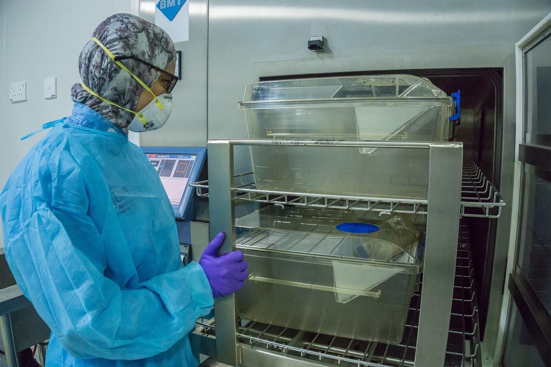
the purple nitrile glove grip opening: 8.9 cm
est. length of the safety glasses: 15.2 cm
